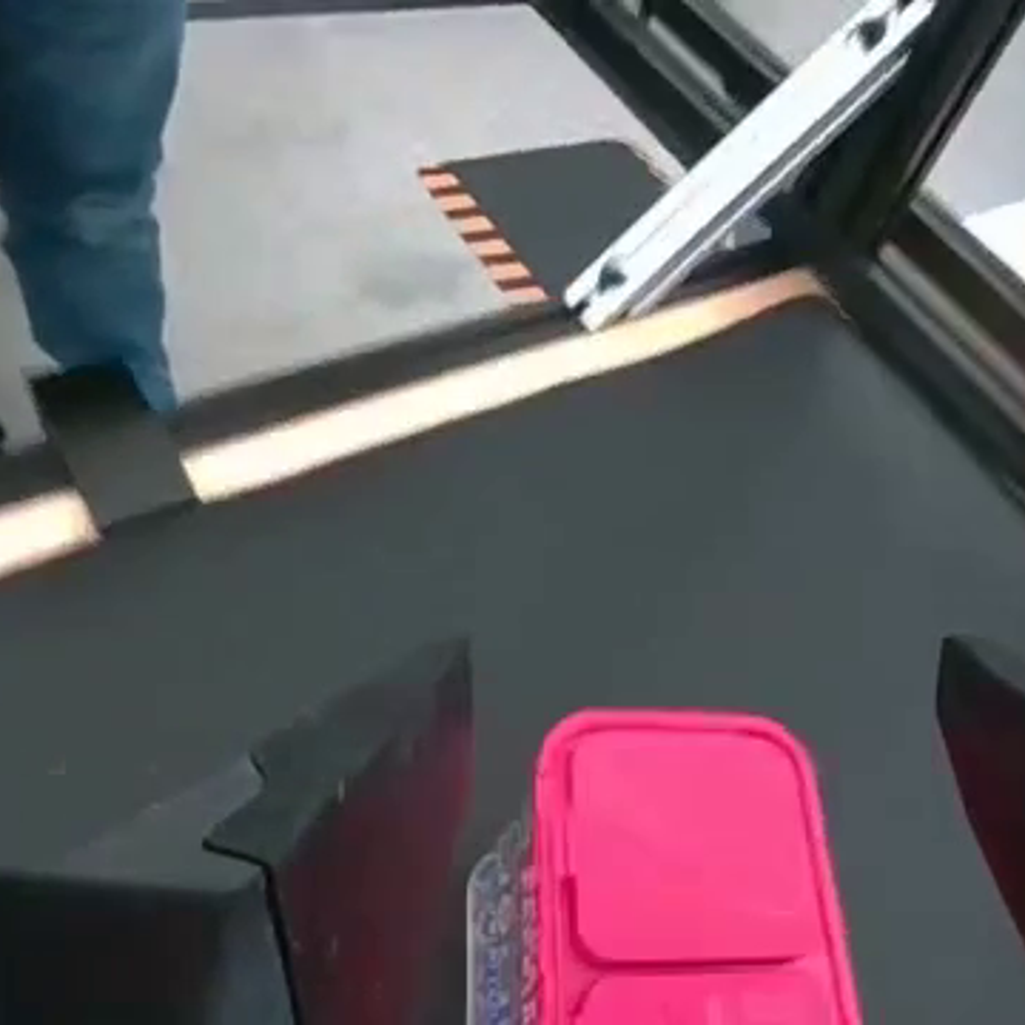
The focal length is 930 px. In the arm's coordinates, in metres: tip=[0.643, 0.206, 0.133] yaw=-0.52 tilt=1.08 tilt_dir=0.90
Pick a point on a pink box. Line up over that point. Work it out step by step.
Pink box: at (670, 852)
Where the gripper would land: (613, 805)
Error right in the image ≈ 0.009 m
Error up in the image ≈ -0.006 m
Image right, in the arm's axes = (cos(yaw), sin(yaw)) = (cos(-0.52), sin(-0.52)) = (0.868, -0.497)
Image up, in the arm's axes = (-sin(yaw), cos(yaw)) = (0.497, 0.868)
Move = error right × image right + error up × image up = 0.009 × (0.868, -0.497) + (-0.006) × (0.497, 0.868) = (0.005, -0.010) m
New position = tip + move = (0.643, 0.206) + (0.005, -0.010) = (0.648, 0.196) m
Distance to move = √(0.005² + (-0.010)²) = 0.011 m
Lined up before moving (within 0.02 m)? 0.011 < 0.02, so yes
